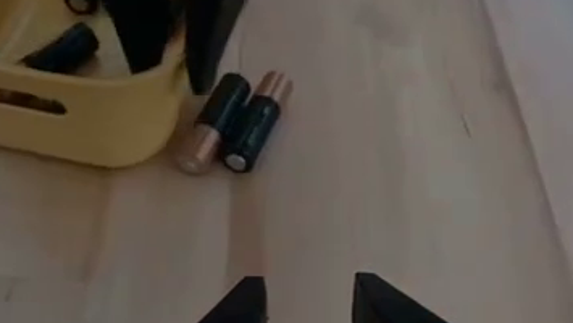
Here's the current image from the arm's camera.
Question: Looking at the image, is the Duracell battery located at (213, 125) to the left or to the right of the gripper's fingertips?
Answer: left

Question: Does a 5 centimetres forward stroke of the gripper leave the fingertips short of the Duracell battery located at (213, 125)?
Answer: Yes.

